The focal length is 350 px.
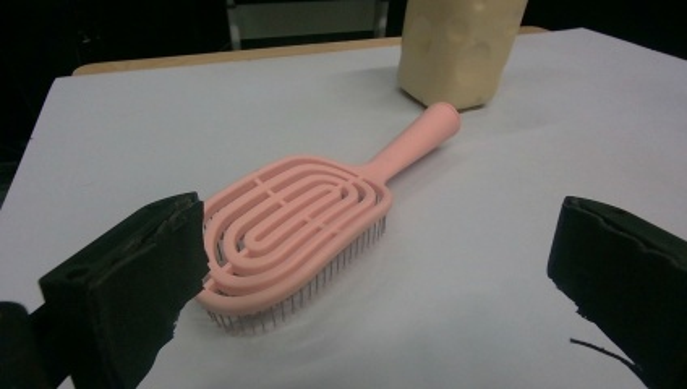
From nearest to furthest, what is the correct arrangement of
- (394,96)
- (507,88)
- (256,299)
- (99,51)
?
(256,299) < (394,96) < (507,88) < (99,51)

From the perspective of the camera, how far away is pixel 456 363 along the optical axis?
0.157 meters

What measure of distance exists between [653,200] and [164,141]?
37.6 cm

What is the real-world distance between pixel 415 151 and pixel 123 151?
220 millimetres

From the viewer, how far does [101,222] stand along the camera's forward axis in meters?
0.209

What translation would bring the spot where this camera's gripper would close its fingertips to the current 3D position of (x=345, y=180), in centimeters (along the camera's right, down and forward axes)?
(-0.8, -1.5, 9.9)

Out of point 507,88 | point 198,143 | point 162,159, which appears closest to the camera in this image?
point 162,159

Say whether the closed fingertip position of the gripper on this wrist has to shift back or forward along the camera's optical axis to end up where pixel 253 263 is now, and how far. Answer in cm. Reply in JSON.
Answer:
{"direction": "forward", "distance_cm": 4.2}

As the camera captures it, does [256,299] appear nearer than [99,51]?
Yes

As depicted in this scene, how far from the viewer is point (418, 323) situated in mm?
171

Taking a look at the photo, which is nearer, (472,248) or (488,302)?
(488,302)

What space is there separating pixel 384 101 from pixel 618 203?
0.213 meters

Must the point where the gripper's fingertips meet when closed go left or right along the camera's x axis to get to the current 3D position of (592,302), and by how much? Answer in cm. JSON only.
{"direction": "right", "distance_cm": 4.3}

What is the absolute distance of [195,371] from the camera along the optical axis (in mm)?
148

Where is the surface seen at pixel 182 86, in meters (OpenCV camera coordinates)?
(-0.164, -0.111, 0.359)

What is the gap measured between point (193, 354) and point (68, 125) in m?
0.248

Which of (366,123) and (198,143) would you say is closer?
(198,143)

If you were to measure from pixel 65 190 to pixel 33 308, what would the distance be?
0.311ft

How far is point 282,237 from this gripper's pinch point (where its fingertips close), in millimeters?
68

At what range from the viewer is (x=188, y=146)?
27.7cm

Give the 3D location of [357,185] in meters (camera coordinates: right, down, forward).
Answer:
(0.009, -0.005, 0.209)

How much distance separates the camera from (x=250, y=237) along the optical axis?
0.164 meters

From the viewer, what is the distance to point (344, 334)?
0.165m

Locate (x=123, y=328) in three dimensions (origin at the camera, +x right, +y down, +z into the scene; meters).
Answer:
(-0.038, 0.023, 0.060)

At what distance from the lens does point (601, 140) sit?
31.9cm

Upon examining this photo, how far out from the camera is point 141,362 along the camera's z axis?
0.210ft
